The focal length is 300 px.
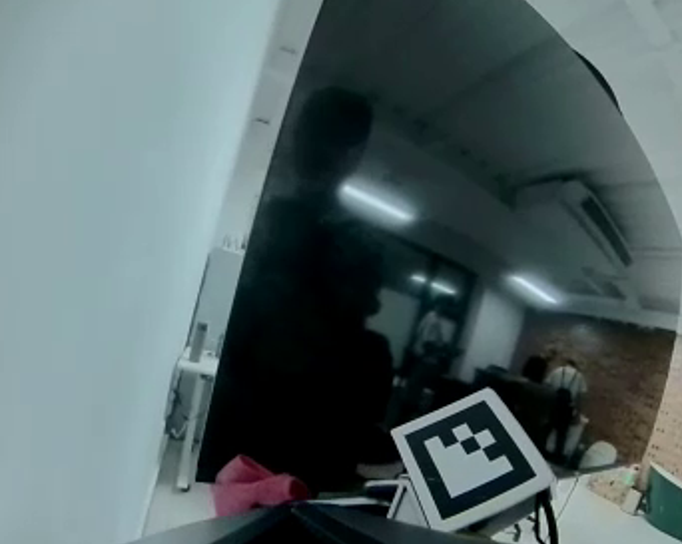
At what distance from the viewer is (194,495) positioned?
1268 mm

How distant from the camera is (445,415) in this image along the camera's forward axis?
163 millimetres

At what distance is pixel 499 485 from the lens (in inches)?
4.77

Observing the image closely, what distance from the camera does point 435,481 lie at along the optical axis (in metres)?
0.132

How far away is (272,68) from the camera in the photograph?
2.164 metres

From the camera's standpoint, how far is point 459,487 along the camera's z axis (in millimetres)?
126

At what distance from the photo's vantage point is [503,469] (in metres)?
0.128

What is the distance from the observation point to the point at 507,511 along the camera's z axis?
112mm
